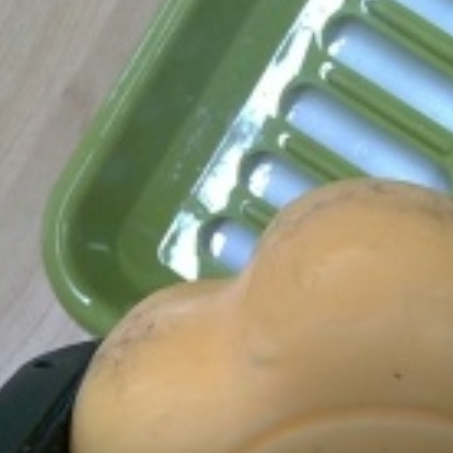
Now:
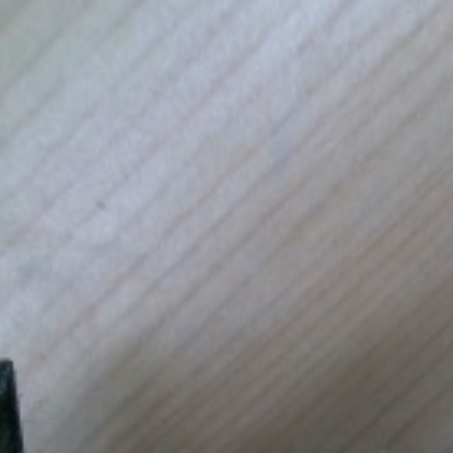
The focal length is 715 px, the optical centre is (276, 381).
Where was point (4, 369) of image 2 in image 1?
on the gripper
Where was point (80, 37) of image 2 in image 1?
out of view
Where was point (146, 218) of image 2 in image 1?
out of view
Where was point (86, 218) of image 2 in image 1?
out of view
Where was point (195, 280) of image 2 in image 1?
out of view
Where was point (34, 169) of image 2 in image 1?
out of view
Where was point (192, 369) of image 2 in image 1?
out of view
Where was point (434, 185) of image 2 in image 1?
out of view
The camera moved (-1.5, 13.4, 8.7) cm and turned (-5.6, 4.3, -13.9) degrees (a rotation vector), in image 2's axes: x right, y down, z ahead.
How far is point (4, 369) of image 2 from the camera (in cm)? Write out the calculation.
Same point in image 1: it moves with the camera, so can't triangulate
Depth ≈ 8.8 cm
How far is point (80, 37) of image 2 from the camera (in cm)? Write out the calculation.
Same point in image 1: out of view, so can't triangulate
Depth ≈ 10.7 cm
